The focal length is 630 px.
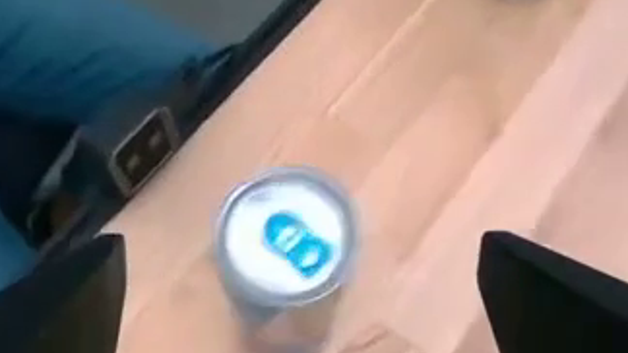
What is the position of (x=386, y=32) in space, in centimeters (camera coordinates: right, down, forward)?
(4.8, -9.9, 43.3)

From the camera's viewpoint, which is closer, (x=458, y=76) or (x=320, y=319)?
(x=320, y=319)

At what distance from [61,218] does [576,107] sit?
1.101ft

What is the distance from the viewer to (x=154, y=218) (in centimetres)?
36.7

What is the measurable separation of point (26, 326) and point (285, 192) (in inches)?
6.42

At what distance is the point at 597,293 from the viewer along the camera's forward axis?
8.5 centimetres

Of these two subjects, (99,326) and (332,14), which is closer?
(99,326)

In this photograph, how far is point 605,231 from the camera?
0.374m

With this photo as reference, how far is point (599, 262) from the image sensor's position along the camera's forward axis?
0.367m

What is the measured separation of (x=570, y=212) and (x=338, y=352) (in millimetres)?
158

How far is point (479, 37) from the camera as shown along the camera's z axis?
1.419ft

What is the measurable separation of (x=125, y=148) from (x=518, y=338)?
0.270 m

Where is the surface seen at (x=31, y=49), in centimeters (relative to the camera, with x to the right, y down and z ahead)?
(-21.9, -9.8, 46.6)

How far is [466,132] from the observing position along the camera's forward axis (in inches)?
15.76

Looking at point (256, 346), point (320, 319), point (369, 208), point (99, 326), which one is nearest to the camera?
point (99, 326)

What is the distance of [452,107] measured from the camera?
408 mm

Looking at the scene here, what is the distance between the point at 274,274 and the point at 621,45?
0.328m

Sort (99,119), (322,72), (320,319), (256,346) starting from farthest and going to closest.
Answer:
(322,72) > (99,119) > (256,346) > (320,319)

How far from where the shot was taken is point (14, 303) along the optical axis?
74 millimetres

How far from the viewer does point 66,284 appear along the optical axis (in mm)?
80

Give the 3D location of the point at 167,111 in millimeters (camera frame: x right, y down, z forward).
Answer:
(-83, -37, 350)

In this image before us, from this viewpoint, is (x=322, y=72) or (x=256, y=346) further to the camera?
(x=322, y=72)

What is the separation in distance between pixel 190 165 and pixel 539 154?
212mm
